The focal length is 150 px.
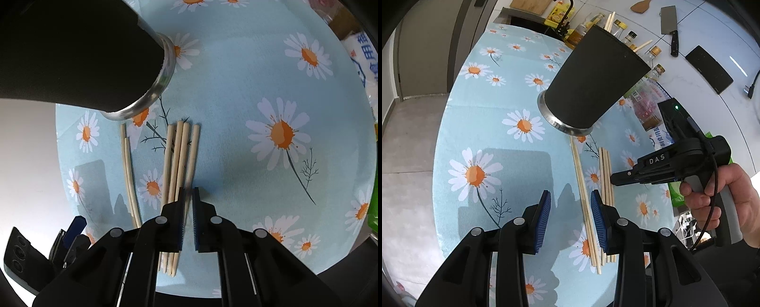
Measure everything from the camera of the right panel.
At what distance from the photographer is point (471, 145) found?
138mm

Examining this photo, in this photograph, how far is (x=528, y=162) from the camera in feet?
0.564

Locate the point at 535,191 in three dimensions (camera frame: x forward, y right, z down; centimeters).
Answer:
(15.9, -4.2, 3.7)

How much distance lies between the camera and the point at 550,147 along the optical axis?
203 millimetres

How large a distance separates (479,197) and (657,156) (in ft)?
0.646

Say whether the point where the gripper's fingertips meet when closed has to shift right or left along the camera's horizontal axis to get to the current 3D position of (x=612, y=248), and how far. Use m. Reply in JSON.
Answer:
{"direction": "right", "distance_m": 0.022}

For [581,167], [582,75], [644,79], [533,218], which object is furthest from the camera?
[644,79]

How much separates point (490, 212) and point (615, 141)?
27.0 cm

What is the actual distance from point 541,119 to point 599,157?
116 millimetres

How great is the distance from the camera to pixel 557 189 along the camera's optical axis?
0.176 m

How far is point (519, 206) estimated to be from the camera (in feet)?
0.462

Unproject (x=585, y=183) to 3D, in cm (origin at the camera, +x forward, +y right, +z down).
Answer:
(20.4, 1.9, 3.6)

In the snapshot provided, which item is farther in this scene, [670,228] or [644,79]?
[644,79]

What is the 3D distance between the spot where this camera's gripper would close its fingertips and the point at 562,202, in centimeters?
4.6

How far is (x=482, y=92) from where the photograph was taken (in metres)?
0.179

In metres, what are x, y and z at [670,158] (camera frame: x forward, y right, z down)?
(0.135, 0.110, 0.000)

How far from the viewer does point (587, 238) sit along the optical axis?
16.3 cm

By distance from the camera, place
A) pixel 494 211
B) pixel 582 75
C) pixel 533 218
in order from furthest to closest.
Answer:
pixel 582 75 > pixel 494 211 > pixel 533 218

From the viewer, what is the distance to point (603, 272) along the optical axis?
0.482 feet

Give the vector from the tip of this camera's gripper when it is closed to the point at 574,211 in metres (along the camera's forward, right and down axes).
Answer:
(0.043, 0.004, 0.032)

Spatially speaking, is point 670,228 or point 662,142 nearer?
point 670,228

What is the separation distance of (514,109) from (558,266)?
0.715 feet

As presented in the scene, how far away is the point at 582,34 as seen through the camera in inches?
19.28

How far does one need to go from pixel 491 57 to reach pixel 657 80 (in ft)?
1.687

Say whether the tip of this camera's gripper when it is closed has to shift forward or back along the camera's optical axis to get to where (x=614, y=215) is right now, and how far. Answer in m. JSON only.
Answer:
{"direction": "back", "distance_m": 0.042}

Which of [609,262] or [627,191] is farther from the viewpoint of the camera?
[627,191]
